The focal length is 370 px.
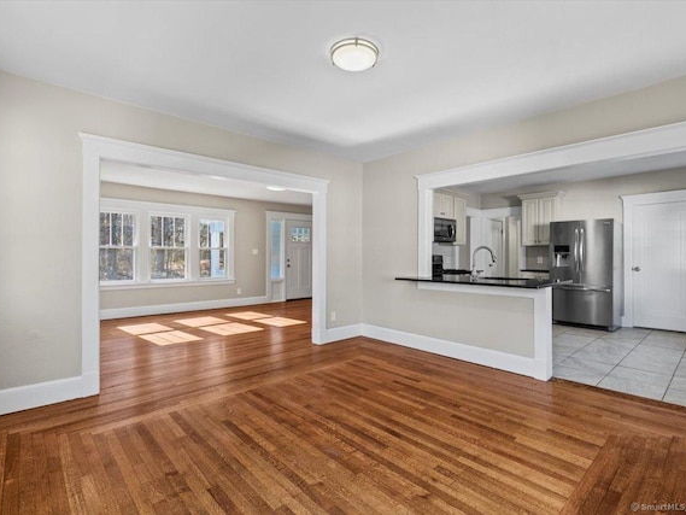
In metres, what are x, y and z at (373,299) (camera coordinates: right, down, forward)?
(0.43, 0.60, 5.26)

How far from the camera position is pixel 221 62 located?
2.65m

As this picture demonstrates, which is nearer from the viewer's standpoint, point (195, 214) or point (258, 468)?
point (258, 468)

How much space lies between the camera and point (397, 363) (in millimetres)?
4019

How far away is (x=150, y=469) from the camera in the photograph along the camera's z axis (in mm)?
2074

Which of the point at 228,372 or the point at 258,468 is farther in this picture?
the point at 228,372

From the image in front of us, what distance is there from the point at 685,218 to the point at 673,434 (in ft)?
15.5

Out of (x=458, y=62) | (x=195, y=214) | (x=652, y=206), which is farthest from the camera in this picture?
(x=195, y=214)

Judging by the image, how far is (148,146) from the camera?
346cm

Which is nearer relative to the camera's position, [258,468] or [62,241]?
[258,468]

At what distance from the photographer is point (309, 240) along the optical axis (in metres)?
10.0

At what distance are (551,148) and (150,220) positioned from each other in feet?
22.9

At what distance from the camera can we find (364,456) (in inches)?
86.1

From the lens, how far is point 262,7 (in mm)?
2063

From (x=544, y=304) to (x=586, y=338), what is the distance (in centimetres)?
237

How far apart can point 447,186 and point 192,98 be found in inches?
112

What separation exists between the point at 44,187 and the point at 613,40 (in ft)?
13.9

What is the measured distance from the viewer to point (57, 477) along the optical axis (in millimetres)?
2026

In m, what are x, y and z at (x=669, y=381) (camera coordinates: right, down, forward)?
(3.06, 1.16, 3.37)

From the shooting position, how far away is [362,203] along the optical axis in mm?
5408

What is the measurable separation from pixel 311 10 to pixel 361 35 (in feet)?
1.23

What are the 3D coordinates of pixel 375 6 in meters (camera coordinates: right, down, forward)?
(0.18, -1.39, 2.04)

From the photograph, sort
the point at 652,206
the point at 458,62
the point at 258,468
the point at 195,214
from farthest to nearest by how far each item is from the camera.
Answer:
the point at 195,214
the point at 652,206
the point at 458,62
the point at 258,468
